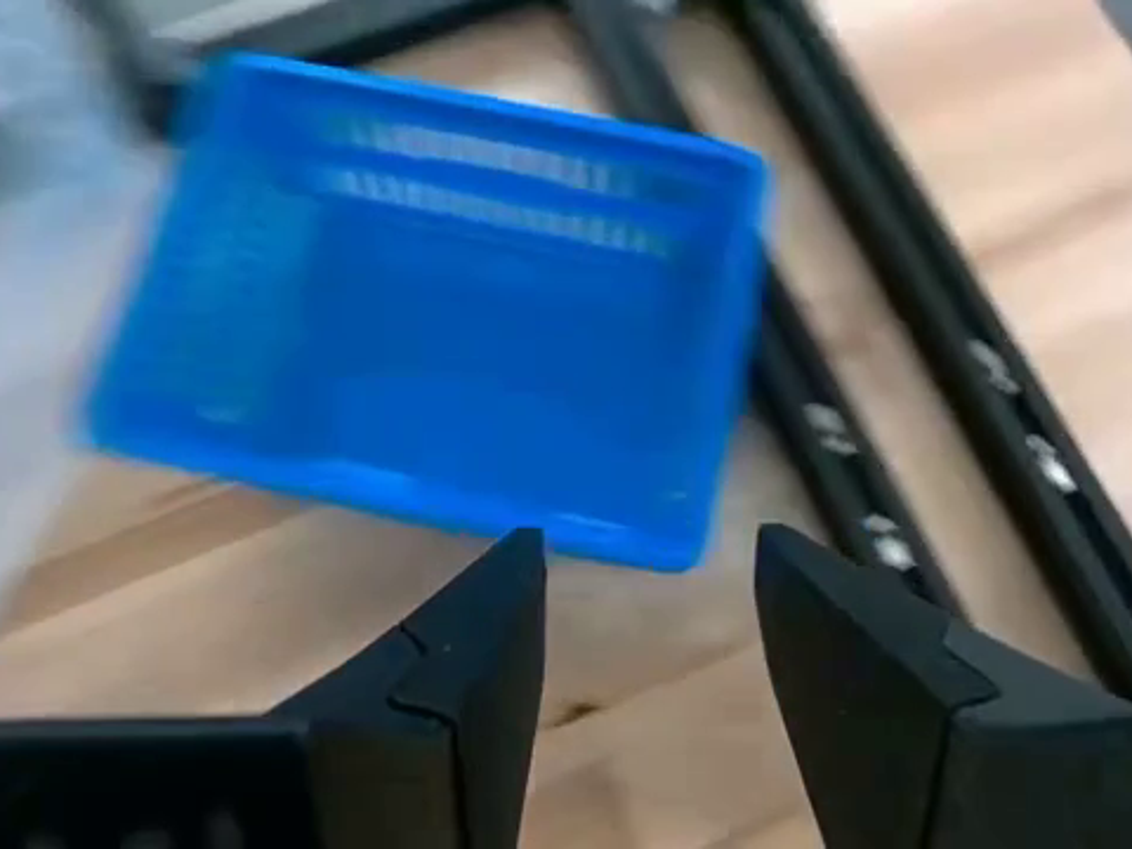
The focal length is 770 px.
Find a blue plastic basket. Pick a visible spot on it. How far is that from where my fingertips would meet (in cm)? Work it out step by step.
Where the fingertips would meet: pixel (665, 555), depth ≈ 10.9 cm
Blue plastic basket: pixel (444, 331), depth ≈ 25.6 cm
Ahead = object depth - fingertip depth = 25.6 - 10.9 = 14.7 cm
Right of the fingertips ≈ -5.9 cm
Down from the fingertips ≈ -5.0 cm
Distance = √(ahead² + right² + down²) = √(14.7² + (-5.9)² + (-5.0)²) = 16.6 cm
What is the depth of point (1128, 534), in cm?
23.0
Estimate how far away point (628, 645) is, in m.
0.234
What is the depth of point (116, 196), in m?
0.269
